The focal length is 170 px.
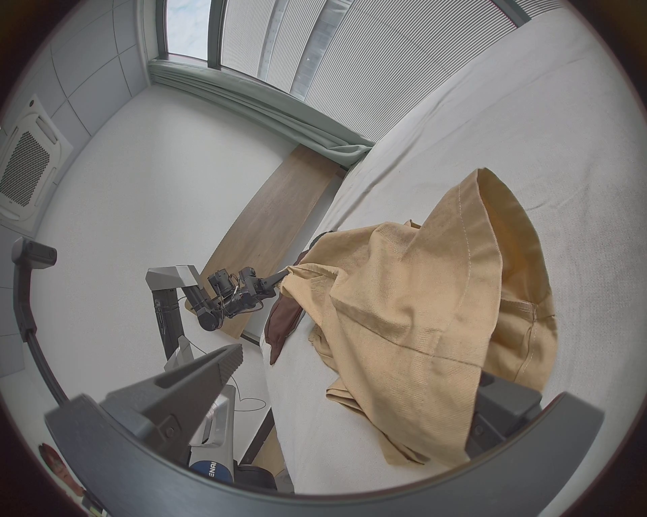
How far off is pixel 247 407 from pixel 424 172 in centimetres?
152.9

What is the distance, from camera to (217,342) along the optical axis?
3.092 feet

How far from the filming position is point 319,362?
1.021 feet

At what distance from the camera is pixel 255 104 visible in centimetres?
100.3

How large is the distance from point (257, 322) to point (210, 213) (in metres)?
0.791

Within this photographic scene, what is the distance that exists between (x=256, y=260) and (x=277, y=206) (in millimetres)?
398

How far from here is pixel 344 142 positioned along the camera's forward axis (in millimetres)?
1116

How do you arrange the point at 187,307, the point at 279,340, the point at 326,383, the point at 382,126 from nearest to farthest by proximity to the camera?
the point at 326,383 < the point at 279,340 < the point at 187,307 < the point at 382,126

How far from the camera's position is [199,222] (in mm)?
1001

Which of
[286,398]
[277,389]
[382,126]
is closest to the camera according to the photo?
[286,398]

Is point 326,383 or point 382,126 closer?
point 326,383

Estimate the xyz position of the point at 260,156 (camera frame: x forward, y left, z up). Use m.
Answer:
(1.201, 0.490, 0.807)

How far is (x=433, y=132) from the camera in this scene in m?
0.371

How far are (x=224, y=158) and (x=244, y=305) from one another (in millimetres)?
1244

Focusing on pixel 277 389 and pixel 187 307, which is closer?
pixel 277 389

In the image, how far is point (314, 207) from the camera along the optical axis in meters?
1.233

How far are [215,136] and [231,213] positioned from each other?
734 mm

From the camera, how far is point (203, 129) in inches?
41.89

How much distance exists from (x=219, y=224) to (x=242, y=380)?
3.425 ft

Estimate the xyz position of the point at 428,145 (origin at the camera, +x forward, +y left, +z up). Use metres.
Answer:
(0.366, -0.277, 0.298)

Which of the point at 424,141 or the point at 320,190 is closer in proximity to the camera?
the point at 424,141

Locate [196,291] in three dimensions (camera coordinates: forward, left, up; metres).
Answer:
(0.422, 0.356, -0.093)

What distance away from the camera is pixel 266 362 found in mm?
620
